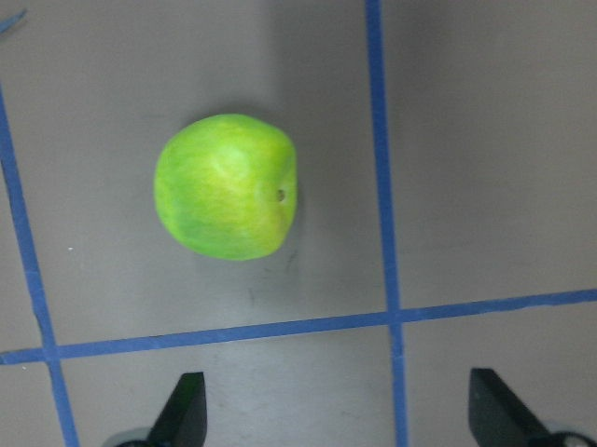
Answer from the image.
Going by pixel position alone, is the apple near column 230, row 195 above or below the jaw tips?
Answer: The apple near column 230, row 195 appears above the jaw tips in the picture.
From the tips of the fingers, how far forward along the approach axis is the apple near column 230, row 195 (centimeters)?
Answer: The apple near column 230, row 195 is 6.7cm ahead.
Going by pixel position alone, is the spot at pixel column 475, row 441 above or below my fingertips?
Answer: The spot at pixel column 475, row 441 appears below the fingertips in the camera image.
